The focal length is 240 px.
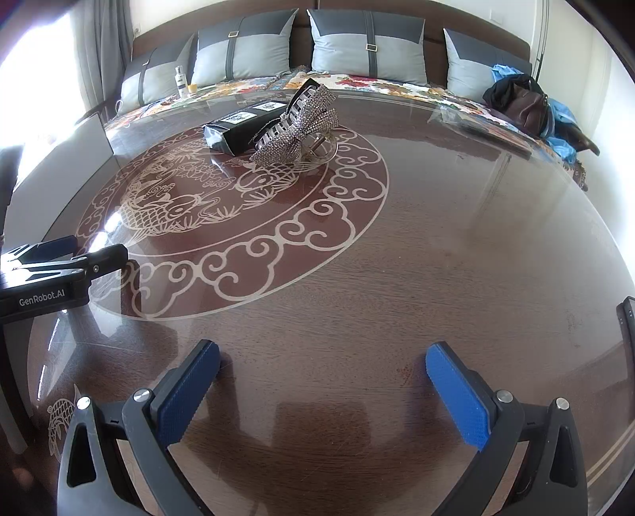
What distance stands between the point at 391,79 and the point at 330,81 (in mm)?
351

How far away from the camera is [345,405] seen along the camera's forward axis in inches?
3.92

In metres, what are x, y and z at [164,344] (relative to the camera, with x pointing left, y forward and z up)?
(0.089, 0.113, -0.041)

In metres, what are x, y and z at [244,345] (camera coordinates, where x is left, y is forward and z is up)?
(0.039, 0.116, -0.037)

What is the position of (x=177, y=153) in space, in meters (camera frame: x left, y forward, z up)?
(0.187, 0.249, 0.155)

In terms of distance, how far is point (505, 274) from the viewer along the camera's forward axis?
0.461 feet

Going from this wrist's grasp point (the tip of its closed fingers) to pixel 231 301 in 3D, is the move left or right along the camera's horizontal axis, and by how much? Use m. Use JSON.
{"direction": "left", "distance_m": 0.052}

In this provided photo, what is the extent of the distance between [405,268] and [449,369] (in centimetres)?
7.2

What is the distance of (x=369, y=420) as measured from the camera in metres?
0.10

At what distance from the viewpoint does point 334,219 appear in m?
0.17

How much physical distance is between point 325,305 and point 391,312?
36 mm

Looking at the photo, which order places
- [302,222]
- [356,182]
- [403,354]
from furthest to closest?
[356,182], [302,222], [403,354]

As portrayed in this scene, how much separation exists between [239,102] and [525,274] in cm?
51.4

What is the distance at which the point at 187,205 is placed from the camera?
0.18 meters

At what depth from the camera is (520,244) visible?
15.9cm

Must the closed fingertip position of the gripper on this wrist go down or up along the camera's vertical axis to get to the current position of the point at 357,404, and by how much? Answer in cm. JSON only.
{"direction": "down", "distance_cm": 2.4}

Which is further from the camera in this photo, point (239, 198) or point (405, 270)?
point (239, 198)

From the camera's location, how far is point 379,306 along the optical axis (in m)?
0.13

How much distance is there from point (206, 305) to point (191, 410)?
0.216 feet

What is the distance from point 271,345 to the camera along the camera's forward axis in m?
0.12

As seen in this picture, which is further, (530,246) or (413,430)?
(530,246)

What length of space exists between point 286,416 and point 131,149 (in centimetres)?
46.7

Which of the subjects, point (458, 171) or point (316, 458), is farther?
point (458, 171)

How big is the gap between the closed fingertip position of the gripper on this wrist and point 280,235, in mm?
73

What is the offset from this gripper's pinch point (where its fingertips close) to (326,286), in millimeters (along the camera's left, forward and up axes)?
(-2, 7, 29)

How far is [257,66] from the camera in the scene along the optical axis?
82.6 centimetres

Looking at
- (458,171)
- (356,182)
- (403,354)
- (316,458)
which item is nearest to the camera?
(316,458)
